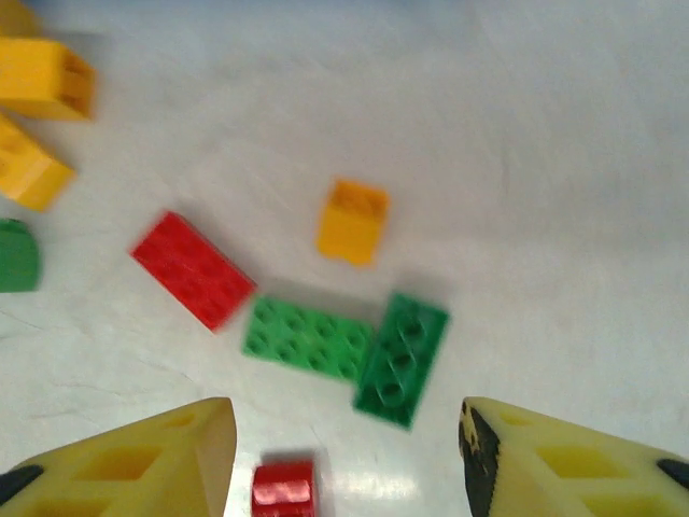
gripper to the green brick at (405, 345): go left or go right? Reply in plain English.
Going by the photo, right.
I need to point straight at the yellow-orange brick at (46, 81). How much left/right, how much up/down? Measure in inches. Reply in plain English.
Move 6.0 inches left and 2.4 inches up to align with the yellow-orange brick at (46, 81).
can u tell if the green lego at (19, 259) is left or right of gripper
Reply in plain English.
Left!
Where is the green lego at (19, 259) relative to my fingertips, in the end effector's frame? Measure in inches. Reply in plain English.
In the gripper frame, the offset from the fingertips to the green lego at (19, 259) is 6.9 inches left, 1.1 inches down and 5.3 inches forward.
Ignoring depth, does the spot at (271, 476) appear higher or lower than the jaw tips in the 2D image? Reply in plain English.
In the 2D image, the spot at (271, 476) appears lower than the jaw tips.
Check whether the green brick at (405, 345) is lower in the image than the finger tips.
No.
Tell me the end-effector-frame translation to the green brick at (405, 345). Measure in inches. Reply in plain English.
In the end effector's own frame, reaching the green brick at (405, 345) takes a move of 1.2 inches right, 2.4 inches down and 4.2 inches forward.
